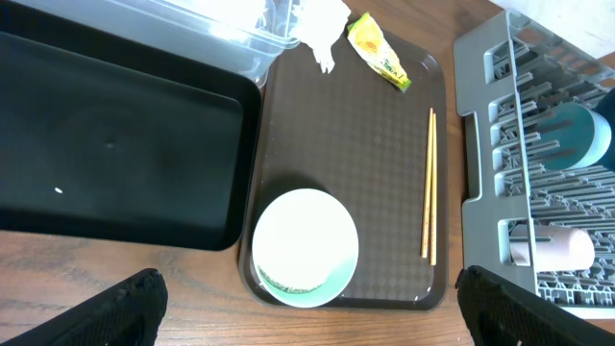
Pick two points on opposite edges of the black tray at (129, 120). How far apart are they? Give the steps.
Actual span ≈ 18.9 cm
Edges: (112, 239), (131, 43)
Span in the image = √((131 - 112)² + (239 - 43)²) = 197 px
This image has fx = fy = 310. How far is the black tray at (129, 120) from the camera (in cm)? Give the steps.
Distance = focal length · actual span / span in the image = 310 · 18.9 / 197 = 29.7 cm
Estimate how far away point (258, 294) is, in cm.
33.3
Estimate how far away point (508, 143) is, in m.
0.455
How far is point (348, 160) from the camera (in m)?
0.420
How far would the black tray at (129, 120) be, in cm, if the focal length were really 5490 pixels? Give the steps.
Distance = focal length · actual span / span in the image = 5490 · 18.9 / 197 = 526.7 cm
